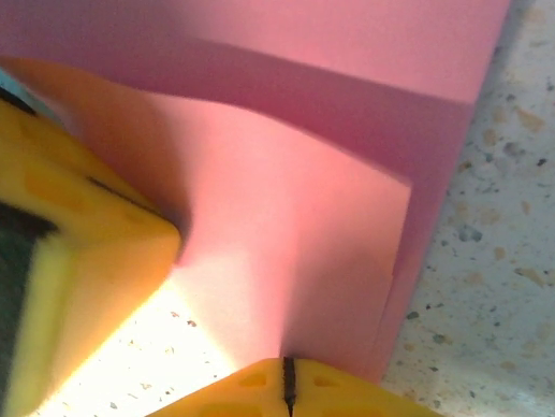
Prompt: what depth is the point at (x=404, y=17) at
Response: The camera is 6.2 cm from the point at (x=404, y=17).

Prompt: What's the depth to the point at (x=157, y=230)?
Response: 7.8 cm from the camera.

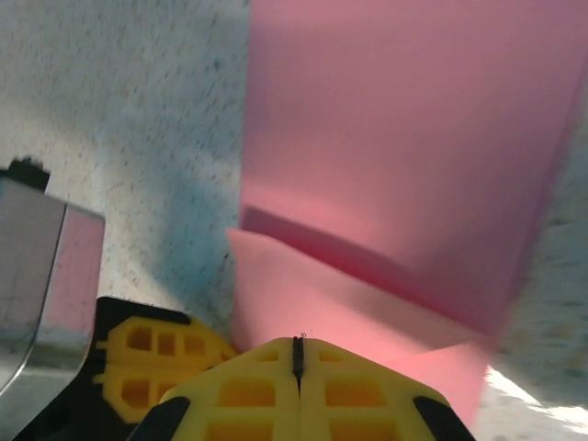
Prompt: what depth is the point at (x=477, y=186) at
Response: The camera is 9.1 cm from the point at (x=477, y=186).

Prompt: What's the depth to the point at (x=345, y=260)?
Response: 12.0 cm from the camera.

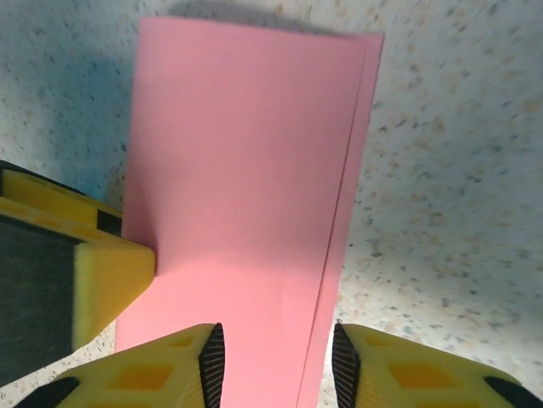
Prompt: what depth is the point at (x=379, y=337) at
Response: The camera is 7.9 cm from the point at (x=379, y=337).

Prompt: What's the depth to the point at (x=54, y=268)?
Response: 10.1 cm from the camera.

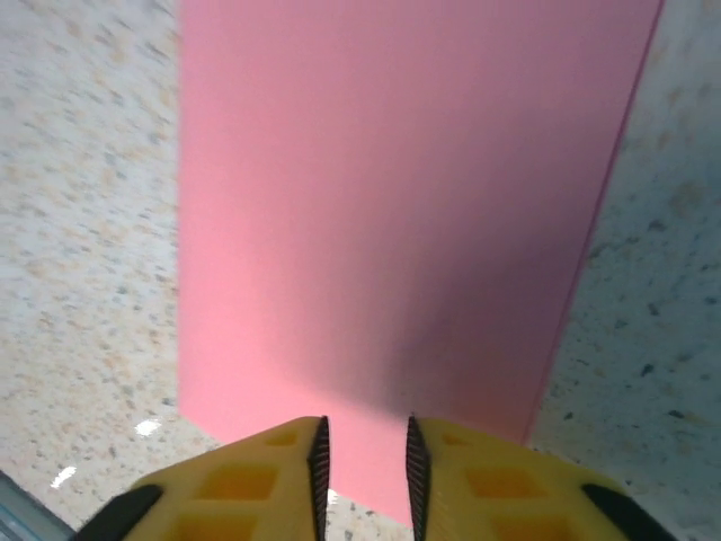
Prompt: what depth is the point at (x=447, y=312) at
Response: The camera is 9.2 cm from the point at (x=447, y=312).

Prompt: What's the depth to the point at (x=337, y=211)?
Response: 9.9 cm from the camera.

